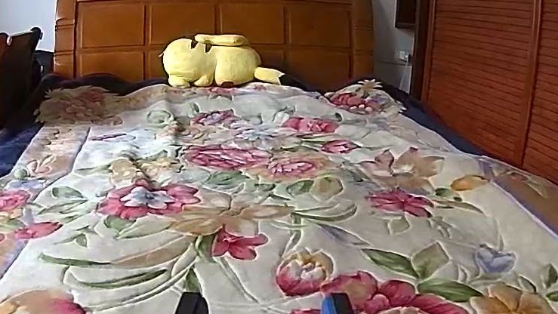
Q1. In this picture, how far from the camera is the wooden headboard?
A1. Roughly 2.00 meters

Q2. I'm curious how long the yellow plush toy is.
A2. Roughly 0.38 meters

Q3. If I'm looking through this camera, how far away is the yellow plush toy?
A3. Roughly 1.74 meters

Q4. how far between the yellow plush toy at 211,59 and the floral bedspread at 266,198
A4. Roughly 0.97 meters

